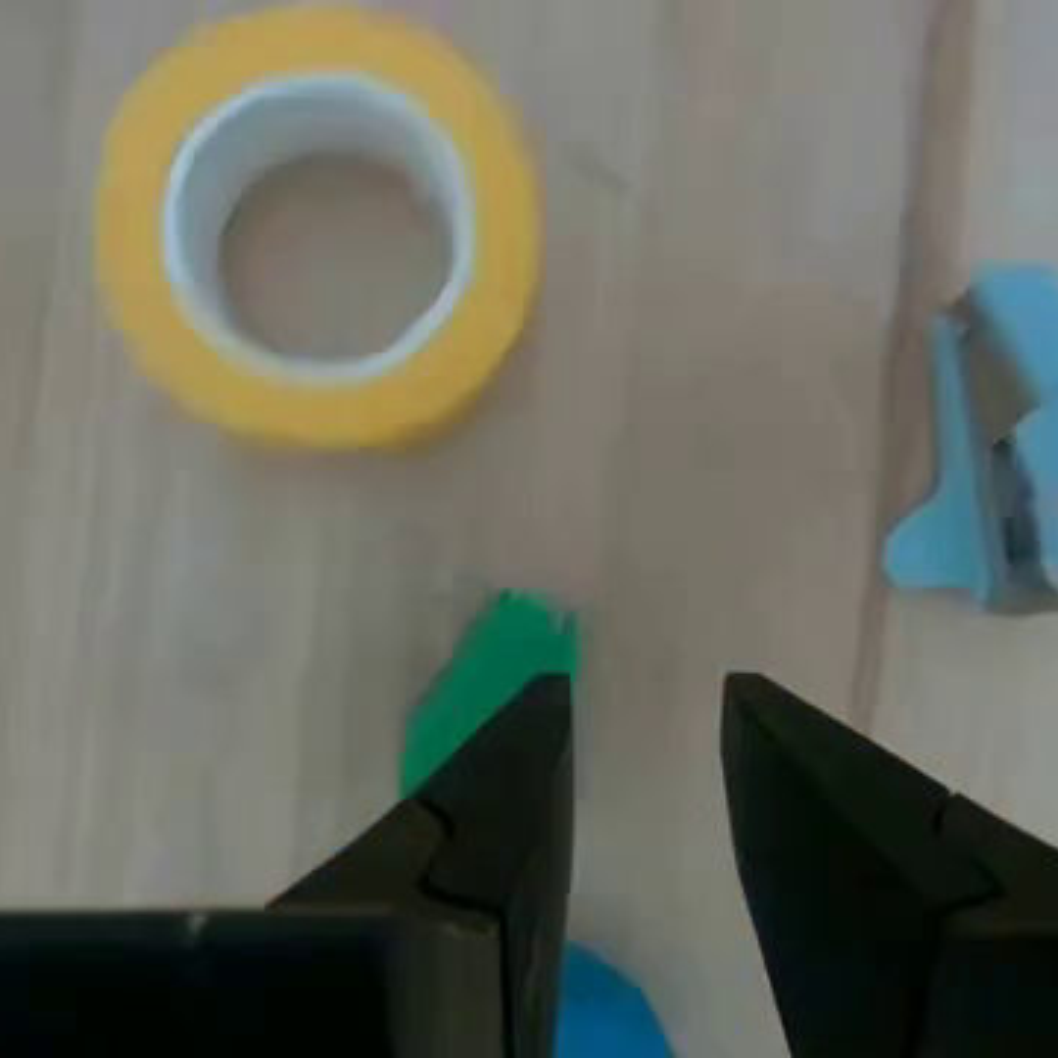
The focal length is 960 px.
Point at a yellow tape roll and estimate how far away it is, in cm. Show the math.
Pixel: (295, 83)
Opposite edges: (98, 229), (536, 229)
Size in pixels = 536 - 98 = 438 px
True size ~ 6.0 cm
Distance from the camera = focal length * true size / size in pixels = 960 * 6.0 / 438 = 13.2 cm
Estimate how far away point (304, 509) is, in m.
0.15
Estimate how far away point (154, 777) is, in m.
0.15
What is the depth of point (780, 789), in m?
0.08
